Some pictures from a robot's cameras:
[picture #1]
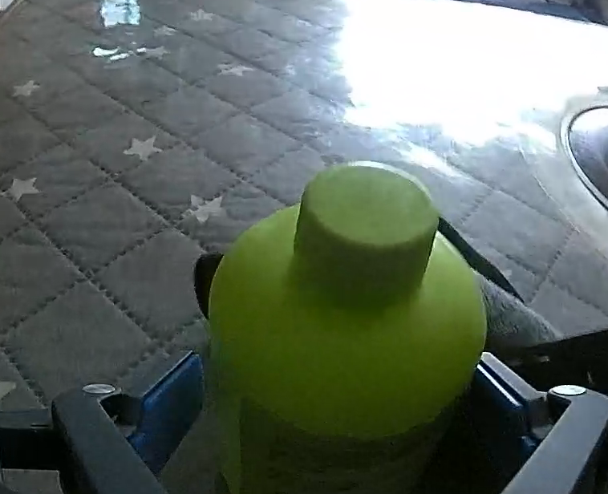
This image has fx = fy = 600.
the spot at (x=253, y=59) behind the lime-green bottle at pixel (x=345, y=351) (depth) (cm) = 33.9
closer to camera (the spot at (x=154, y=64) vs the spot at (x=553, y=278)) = spot at (x=553, y=278)
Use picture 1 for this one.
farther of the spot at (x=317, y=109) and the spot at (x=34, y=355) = spot at (x=317, y=109)
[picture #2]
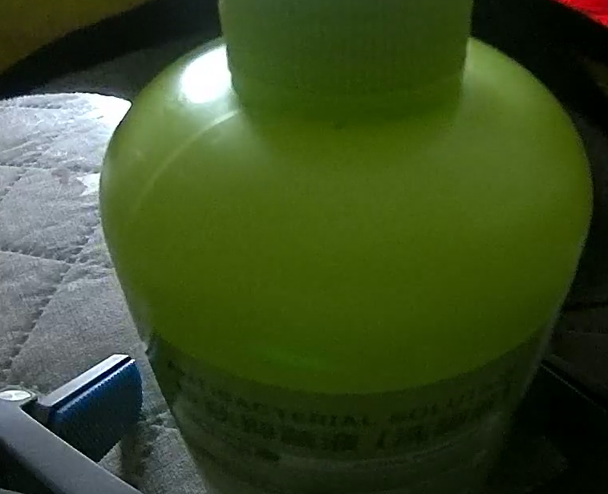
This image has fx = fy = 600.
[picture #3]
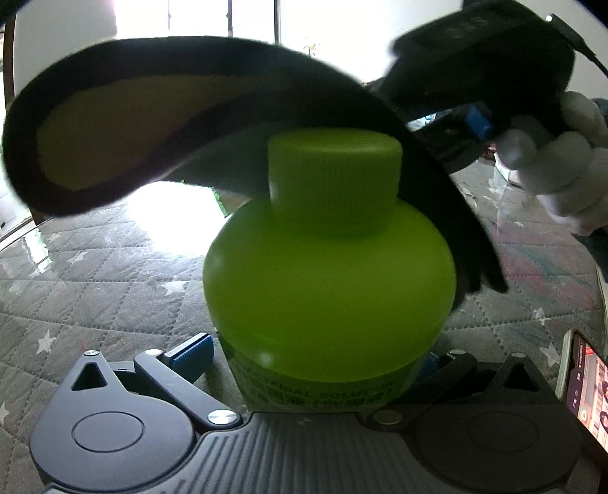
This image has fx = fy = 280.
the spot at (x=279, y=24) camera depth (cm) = 251.2
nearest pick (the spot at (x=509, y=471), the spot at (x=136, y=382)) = spot at (x=509, y=471)
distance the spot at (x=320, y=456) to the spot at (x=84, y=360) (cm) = 8.9
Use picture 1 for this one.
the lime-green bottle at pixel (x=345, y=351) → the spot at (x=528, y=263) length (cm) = 21.6
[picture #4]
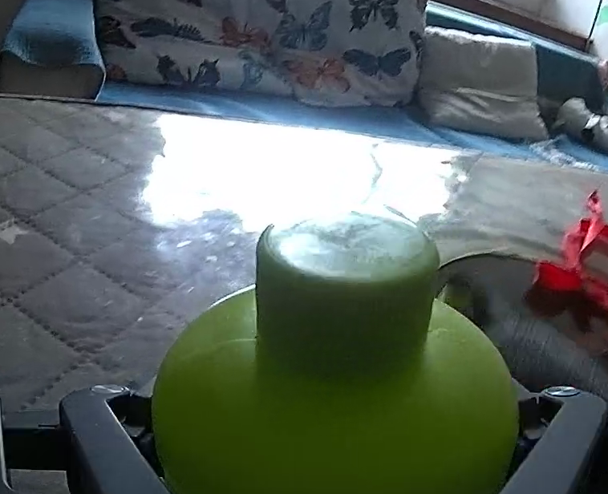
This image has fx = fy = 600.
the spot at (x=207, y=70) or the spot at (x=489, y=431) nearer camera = spot at (x=489, y=431)
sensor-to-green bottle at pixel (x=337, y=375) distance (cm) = 9.7
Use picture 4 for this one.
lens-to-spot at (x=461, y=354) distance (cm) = 10.7
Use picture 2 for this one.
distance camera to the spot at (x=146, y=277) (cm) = 7.6
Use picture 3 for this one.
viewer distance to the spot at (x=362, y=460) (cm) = 4.6
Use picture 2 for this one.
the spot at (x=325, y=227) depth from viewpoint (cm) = 6.5
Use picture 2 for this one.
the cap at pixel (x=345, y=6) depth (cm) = 5.7
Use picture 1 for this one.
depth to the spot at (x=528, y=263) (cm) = 29.5
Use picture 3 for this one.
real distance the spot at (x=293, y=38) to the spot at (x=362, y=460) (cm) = 368.9
